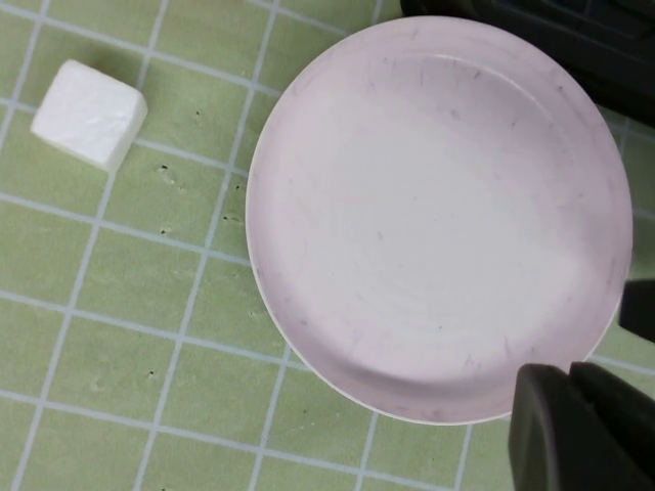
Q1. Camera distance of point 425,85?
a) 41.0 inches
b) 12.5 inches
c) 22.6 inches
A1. b) 12.5 inches

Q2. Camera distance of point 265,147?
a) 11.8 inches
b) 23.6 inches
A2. a) 11.8 inches

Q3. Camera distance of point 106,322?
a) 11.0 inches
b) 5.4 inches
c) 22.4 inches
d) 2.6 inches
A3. a) 11.0 inches

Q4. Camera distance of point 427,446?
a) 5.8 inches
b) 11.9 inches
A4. b) 11.9 inches

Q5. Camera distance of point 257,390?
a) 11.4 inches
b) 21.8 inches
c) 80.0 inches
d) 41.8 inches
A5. a) 11.4 inches

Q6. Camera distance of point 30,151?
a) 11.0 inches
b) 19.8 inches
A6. a) 11.0 inches

